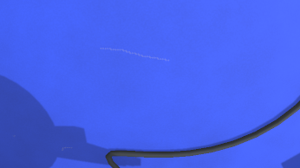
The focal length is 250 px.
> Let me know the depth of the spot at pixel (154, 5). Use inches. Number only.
3.9
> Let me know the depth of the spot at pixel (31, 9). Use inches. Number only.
3.8
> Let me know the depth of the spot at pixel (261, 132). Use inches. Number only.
5.1
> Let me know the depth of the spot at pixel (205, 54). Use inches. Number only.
4.3
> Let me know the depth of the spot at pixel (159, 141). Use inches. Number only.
5.3
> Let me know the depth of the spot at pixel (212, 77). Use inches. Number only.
4.5
